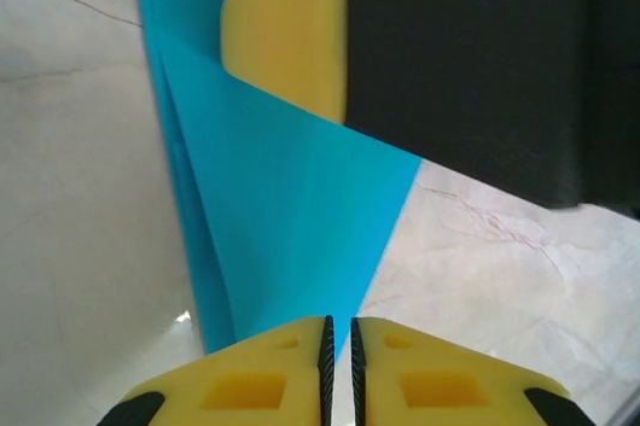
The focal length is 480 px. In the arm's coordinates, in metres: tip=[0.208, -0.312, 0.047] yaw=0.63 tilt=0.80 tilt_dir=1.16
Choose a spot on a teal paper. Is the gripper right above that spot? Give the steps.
Teal paper: at (290, 197)
Where the gripper would land: (261, 300)
Offset right in the image ≈ 0.008 m
Offset up in the image ≈ 0.024 m
Image right, in the arm's axes = (cos(yaw), sin(yaw)) = (cos(0.63), sin(0.63)) = (0.808, 0.589)
Image up, in the arm's axes = (-sin(yaw), cos(yaw)) = (-0.589, 0.808)
Move = offset right × image right + offset up × image up = 0.008 × (0.808, 0.589) + 0.024 × (-0.589, 0.808) = (-0.008, 0.024) m
New position = tip + move = (0.208, -0.312) + (-0.008, 0.024) = (0.200, -0.288) m
Distance to move = √((-0.008)² + 0.024²) = 0.025 m
Lined up (within 0.02 m)? 0.025 ≥ 0.02, so no
